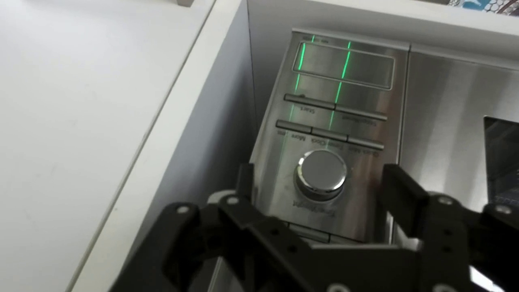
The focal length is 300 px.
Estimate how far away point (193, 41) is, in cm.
21.1
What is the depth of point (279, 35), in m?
0.257
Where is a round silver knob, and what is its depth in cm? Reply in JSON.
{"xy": [321, 170], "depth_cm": 16.7}
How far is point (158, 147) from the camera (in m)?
0.174
